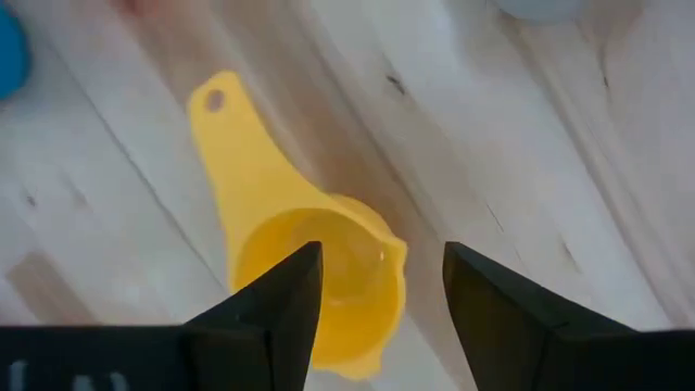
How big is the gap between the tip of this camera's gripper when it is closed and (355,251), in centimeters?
7.8

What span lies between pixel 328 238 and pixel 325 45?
0.097 m

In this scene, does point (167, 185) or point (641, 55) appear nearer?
point (641, 55)

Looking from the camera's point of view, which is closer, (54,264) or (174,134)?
(174,134)

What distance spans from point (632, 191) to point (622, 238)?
0.074ft

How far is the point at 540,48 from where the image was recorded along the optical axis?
0.158 meters

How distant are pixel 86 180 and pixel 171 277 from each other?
0.077 metres

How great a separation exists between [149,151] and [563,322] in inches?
8.34

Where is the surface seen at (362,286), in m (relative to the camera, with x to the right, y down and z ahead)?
(0.005, 0.046, 0.189)

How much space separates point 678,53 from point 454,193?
4.30 inches

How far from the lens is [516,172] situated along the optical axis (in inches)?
6.70

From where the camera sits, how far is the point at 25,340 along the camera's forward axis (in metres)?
0.035

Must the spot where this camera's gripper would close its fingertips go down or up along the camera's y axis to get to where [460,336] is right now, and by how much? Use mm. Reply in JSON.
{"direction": "down", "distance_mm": 18}

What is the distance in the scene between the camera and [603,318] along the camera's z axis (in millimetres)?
64

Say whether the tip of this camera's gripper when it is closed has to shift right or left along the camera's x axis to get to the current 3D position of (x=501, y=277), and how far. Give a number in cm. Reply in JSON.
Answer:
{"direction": "right", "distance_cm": 2.3}

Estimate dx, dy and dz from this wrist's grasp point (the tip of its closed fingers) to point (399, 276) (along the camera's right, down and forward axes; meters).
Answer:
(0.008, 0.013, 0.037)

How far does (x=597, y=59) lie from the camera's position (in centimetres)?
15.5

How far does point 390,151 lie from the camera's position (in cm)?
17.8

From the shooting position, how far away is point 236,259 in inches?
5.97

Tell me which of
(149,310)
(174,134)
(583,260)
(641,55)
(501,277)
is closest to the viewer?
(501,277)

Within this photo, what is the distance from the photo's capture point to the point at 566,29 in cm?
15.5

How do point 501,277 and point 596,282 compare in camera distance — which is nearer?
point 501,277

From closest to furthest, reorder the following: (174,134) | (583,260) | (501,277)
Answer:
(501,277) < (583,260) < (174,134)

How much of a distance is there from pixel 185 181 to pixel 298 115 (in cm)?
7.7

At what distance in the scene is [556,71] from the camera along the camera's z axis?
6.25 inches

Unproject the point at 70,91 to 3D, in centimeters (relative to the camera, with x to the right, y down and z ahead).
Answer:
(-16.2, -6.1, 20.1)

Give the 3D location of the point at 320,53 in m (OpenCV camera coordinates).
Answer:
(-0.016, -0.071, 0.174)
